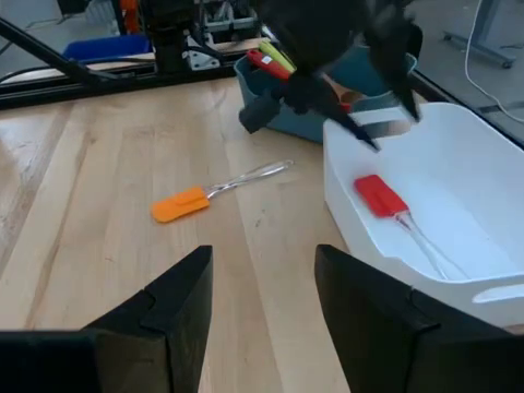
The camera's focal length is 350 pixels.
### distance left right from fingers to the small red spatula at (380, 197)?
(A) 13.8 cm to the right
(B) 13.8 cm to the left
A

### How much farther forward along the gripper's pointing direction is the white bin at (489, 187) than the fingertips?
(A) 18.9 cm
(B) 11.8 cm
A

### What's the along-axis gap between the gripper tips and the small red spatula at (380, 197)?
(A) 69.7 cm
(B) 13.2 cm
(C) 23.0 cm
(D) 40.0 cm
C

### how much to nudge the hand left or right for the white bin at (489, 187)
(A) 21.2 cm to the right
(B) 21.2 cm to the left
A

